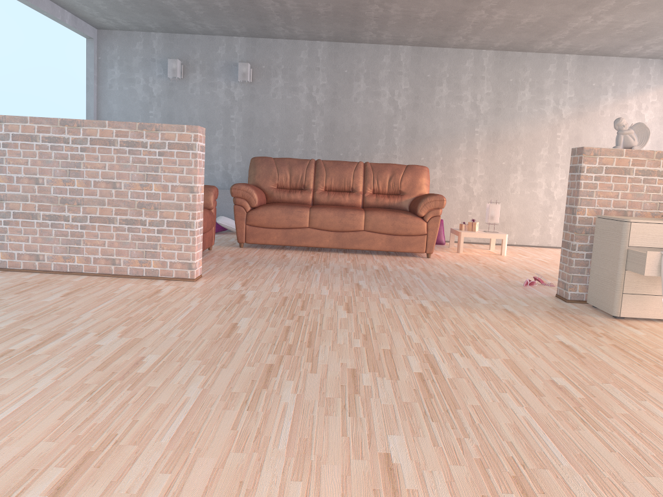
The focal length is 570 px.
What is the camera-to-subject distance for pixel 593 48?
6.88 m

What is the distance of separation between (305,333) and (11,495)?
5.29 feet

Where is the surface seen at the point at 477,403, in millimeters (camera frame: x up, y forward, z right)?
(-546, 2021, 514)

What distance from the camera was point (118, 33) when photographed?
7.30 metres

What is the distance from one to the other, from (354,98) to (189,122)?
7.06 ft

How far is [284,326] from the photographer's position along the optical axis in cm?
291

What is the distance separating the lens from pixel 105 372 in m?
2.13

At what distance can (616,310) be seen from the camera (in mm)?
3486

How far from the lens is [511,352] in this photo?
8.77 ft

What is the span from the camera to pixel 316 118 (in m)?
7.40

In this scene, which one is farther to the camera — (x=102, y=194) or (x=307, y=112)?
(x=307, y=112)

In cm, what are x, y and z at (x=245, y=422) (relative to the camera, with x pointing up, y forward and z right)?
(-54, 176, -26)

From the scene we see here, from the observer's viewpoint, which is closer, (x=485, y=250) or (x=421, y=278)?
(x=421, y=278)

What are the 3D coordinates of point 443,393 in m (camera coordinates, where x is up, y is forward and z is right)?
(-0.53, 2.10, 0.41)

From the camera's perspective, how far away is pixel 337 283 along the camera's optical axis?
4.17 meters

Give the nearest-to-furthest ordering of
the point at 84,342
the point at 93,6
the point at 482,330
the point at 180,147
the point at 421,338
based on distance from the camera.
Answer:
the point at 84,342 < the point at 421,338 < the point at 482,330 < the point at 180,147 < the point at 93,6

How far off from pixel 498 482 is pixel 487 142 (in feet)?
21.1

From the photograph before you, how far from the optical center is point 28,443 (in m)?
1.56

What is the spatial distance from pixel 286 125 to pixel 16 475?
639cm

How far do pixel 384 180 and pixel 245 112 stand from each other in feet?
7.14

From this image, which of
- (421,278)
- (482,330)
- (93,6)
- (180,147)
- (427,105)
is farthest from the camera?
(427,105)

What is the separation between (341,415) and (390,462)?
325 millimetres
